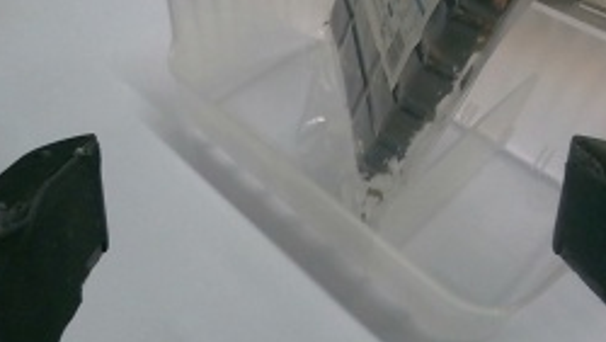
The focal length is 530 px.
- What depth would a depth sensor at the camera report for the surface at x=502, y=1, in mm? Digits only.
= 179
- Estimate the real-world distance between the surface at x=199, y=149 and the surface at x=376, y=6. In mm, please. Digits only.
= 136
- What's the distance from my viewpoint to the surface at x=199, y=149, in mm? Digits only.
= 322
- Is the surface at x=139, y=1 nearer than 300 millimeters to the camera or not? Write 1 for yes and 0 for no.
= 0
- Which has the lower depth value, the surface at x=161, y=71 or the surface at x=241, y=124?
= surface at x=241, y=124
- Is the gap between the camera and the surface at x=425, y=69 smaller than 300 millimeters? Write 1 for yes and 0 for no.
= 1
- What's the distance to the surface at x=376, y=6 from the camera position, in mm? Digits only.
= 260
